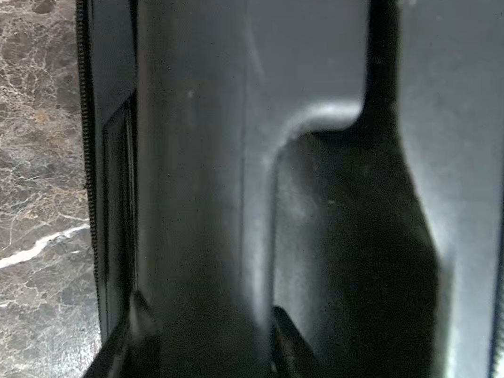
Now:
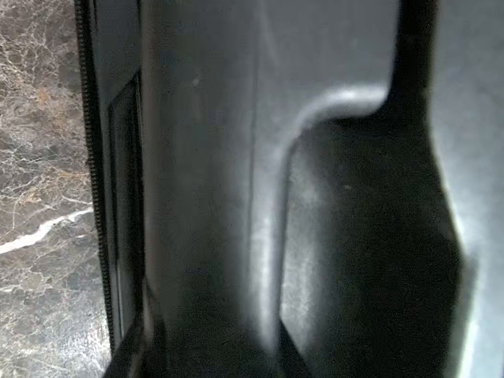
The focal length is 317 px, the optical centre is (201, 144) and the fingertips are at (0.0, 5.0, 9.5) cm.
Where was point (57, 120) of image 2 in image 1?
[54, 140]
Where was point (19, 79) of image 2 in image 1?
[19, 101]
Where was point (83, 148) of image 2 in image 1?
[79, 166]
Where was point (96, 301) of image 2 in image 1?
[89, 316]
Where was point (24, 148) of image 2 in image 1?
[22, 167]
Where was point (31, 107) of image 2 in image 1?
[30, 127]
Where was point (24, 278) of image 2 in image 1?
[19, 293]
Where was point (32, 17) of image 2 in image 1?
[33, 42]
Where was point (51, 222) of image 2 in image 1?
[47, 238]
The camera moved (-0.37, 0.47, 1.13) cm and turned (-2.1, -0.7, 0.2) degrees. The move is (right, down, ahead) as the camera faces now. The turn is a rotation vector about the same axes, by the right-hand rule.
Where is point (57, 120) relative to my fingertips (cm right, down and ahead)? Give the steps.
In image 1: (54, 140)
Lens distortion: small
With the camera's turn undone = (54, 140) rotated by (2.1, 0.7, -0.2) degrees = (58, 129)
Parallax in y = 129 - 120 = 9 px, too small to triangulate
Depth ~ 22.9 cm
Right of the camera = (x - centre x) * depth / focal length = (57 - 201) * 22.9 / 317 = -10.4 cm
Down from the camera = (y - centre y) * depth / focal length = (120 - 144) * 22.9 / 317 = -1.7 cm
From the fingertips = (right, down, depth) - fingertips = (-10.4, -1.7, 22.9) - (0.0, 5.0, 9.5) = (-10.4, -6.7, 13.4) cm
Between the fingers? no
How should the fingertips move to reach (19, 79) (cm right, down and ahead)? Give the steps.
In image 1: (19, 101)
Lens distortion: small, but non-square pixels can throw off triangulation
Depth ~ 22.1 cm
Right of the camera ~ -12.7 cm
Down from the camera ~ -4.2 cm
From the fingertips = (right, down, depth) - fingertips = (-12.7, -4.2, 22.1) - (0.0, 5.0, 9.5) = (-12.7, -9.2, 12.6) cm
Between the fingers? no
